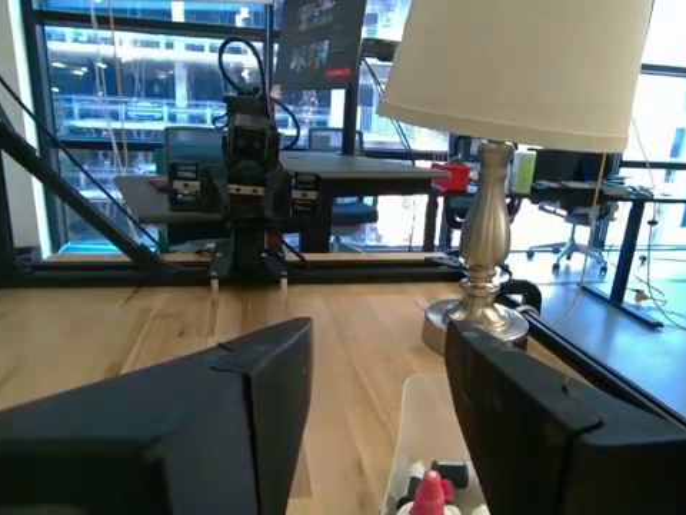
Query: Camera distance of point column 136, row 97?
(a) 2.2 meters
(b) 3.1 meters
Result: (b) 3.1 meters
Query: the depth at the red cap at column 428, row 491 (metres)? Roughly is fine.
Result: 0.2 meters
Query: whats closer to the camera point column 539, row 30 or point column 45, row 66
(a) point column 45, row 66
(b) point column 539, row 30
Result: (b) point column 539, row 30
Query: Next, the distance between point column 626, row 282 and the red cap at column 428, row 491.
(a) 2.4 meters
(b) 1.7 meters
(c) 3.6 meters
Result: (c) 3.6 meters
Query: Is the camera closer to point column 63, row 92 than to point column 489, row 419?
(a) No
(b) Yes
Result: (a) No
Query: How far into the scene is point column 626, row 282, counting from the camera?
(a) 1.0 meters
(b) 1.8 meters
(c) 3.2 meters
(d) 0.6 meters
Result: (c) 3.2 meters
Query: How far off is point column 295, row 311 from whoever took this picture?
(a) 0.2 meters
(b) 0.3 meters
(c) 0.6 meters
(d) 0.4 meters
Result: (c) 0.6 meters
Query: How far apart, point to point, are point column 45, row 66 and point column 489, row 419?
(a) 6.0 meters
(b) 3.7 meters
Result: (b) 3.7 meters
